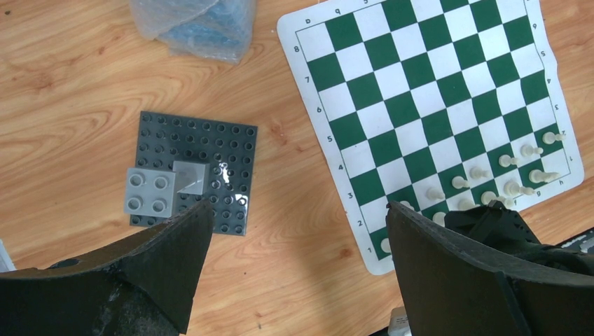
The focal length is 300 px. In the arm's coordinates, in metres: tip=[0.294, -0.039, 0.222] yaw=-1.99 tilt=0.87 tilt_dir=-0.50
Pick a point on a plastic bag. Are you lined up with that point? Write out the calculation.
Plastic bag: pixel (203, 27)
Going straight down, the gripper lands at: (281, 180)
Gap right in the picture ≈ -0.079 m
Gap up in the picture ≈ 0.148 m
Picture right, in the arm's axes = (cos(yaw), sin(yaw)) = (cos(-1.99), sin(-1.99)) = (-0.407, -0.913)
Picture up, in the arm's axes = (-sin(yaw), cos(yaw)) = (0.913, -0.407)
Move = gap right × picture right + gap up × picture up = -0.079 × (-0.407, -0.913) + 0.148 × (0.913, -0.407) = (0.167, 0.012) m
Goal = tip + move = (0.294, -0.039) + (0.167, 0.012) = (0.461, -0.027) m
Length of the move = √(0.167² + 0.012²) = 0.167 m
Lined up (within 0.02 m)? 0.167 ≥ 0.02, so no
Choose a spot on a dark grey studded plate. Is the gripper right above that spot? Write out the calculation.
Dark grey studded plate: pixel (186, 139)
Going straight down, the gripper lands at: (281, 180)
Gap right in the picture ≈ -0.105 m
Gap up in the picture ≈ 0.045 m
Picture right, in the arm's axes = (cos(yaw), sin(yaw)) = (cos(-1.99), sin(-1.99)) = (-0.407, -0.913)
Picture up, in the arm's axes = (-sin(yaw), cos(yaw)) = (0.913, -0.407)
Move = gap right × picture right + gap up × picture up = -0.105 × (-0.407, -0.913) + 0.045 × (0.913, -0.407) = (0.084, 0.078) m
Goal = tip + move = (0.294, -0.039) + (0.084, 0.078) = (0.378, 0.039) m
Length of the move = √(0.084² + 0.078²) = 0.115 m
Lined up (within 0.02 m)? 0.115 ≥ 0.02, so no
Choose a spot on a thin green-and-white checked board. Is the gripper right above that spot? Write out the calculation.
Thin green-and-white checked board: pixel (426, 73)
Going straight down, the gripper lands at: (281, 180)
Gap right in the picture ≈ 0.177 m
Gap up in the picture ≈ 0.135 m
Picture right, in the arm's axes = (cos(yaw), sin(yaw)) = (cos(-1.99), sin(-1.99)) = (-0.407, -0.913)
Picture up, in the arm's axes = (-sin(yaw), cos(yaw)) = (0.913, -0.407)
Move = gap right × picture right + gap up × picture up = 0.177 × (-0.407, -0.913) + 0.135 × (0.913, -0.407) = (0.051, -0.217) m
Goal = tip + move = (0.294, -0.039) + (0.051, -0.217) = (0.345, -0.256) m
Length of the move = √(0.051² + (-0.217)²) = 0.223 m
Lined up (within 0.02 m)? 0.223 ≥ 0.02, so no
